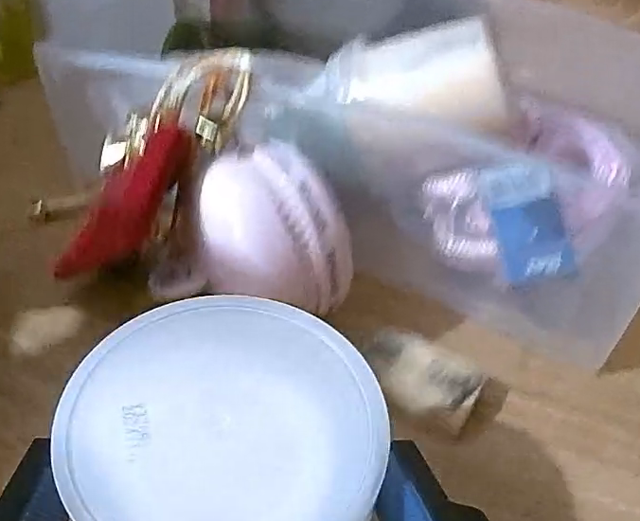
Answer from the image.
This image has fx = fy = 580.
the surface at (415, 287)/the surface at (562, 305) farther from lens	the surface at (415, 287)
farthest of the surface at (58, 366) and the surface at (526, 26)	the surface at (526, 26)
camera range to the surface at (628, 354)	19.8 centimetres
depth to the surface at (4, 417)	17.4 centimetres
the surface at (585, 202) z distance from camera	15.3 centimetres
